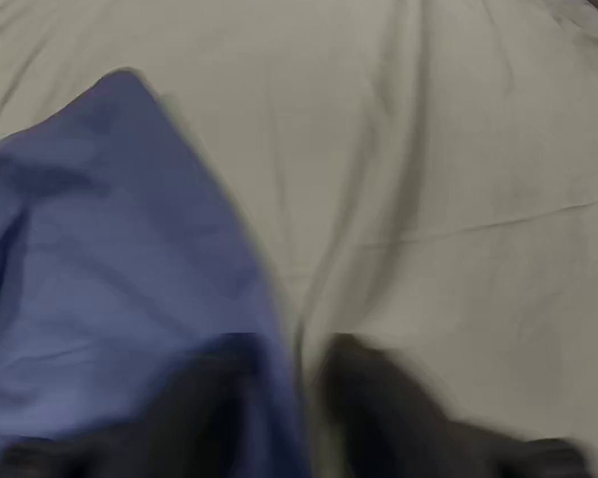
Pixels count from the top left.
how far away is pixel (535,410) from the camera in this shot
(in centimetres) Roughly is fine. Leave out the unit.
11
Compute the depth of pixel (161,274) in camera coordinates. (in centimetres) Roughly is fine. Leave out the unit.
11
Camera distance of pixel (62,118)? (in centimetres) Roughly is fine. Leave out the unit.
13
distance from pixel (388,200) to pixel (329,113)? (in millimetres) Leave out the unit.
55
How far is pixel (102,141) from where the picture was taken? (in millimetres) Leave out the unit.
126
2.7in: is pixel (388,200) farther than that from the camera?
yes
